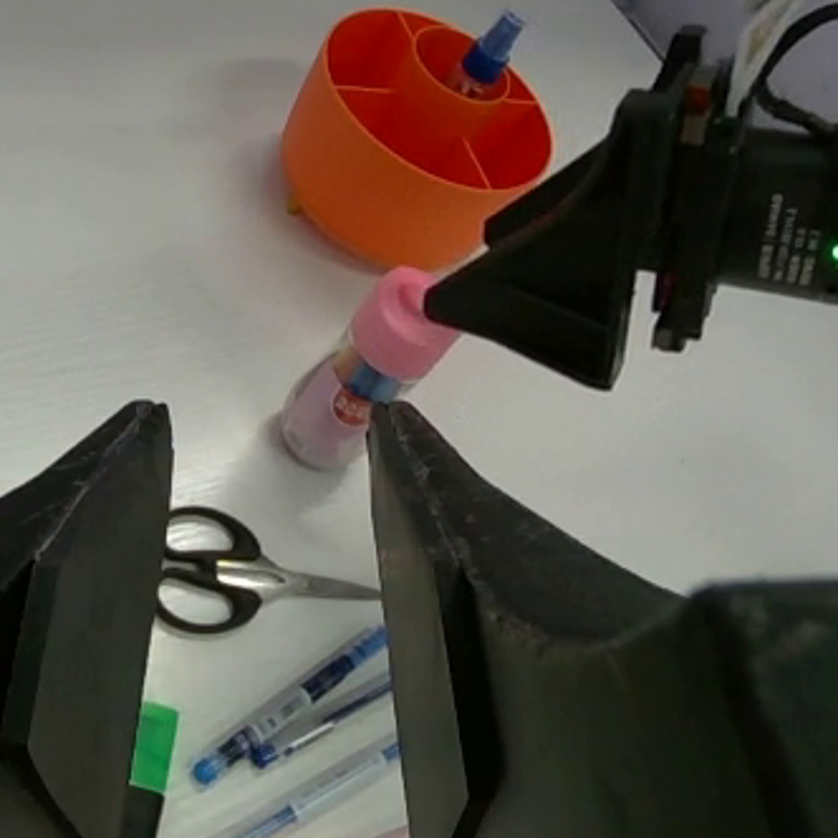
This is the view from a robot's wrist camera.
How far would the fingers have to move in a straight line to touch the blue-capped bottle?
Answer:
Roughly 0.432 metres.
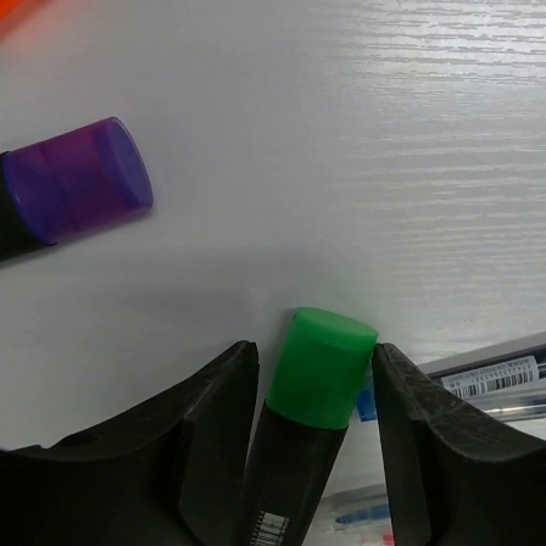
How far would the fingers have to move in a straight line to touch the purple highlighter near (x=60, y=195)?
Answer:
Roughly 0.083 metres.
